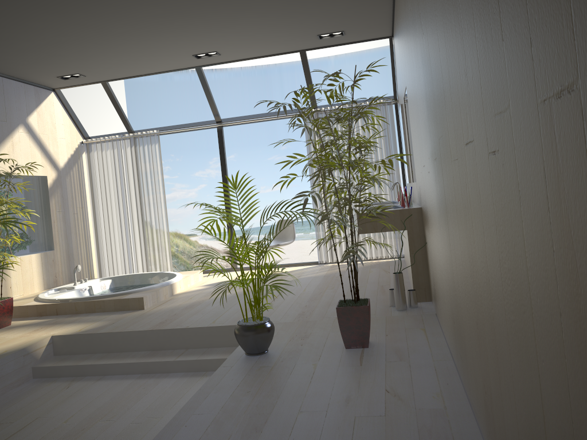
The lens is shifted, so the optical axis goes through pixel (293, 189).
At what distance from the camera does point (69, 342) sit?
169 inches

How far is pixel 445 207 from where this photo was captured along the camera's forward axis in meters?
2.37

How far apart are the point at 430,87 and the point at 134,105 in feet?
49.5

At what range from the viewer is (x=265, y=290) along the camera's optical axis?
540 centimetres

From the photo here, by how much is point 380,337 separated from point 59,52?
14.6 ft

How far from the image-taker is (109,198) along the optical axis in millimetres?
7392

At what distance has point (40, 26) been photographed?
4.63 metres

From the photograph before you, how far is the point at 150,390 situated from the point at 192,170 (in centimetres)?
1379

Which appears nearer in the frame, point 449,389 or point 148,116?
point 449,389

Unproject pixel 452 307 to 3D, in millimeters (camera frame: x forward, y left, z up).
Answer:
(2568, -802, -597)

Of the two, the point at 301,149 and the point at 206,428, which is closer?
the point at 206,428

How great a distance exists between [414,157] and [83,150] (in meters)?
5.16

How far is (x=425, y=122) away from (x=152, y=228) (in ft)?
16.9

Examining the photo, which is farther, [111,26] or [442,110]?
[111,26]

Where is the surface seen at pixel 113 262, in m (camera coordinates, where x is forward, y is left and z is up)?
(7.35, 2.60, -1.05)

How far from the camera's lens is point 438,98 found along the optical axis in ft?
7.19

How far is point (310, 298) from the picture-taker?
15.6 ft

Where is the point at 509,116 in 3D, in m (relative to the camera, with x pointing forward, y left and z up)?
(1.03, -0.44, 0.15)

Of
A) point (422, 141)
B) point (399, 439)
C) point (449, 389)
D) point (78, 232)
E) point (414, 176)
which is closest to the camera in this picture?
point (399, 439)

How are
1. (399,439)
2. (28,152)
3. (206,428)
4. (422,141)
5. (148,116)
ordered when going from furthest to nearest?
(148,116) → (28,152) → (422,141) → (206,428) → (399,439)

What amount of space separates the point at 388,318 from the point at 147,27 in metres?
3.51

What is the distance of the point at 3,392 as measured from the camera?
3748 millimetres

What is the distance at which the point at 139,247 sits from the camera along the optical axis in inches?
288
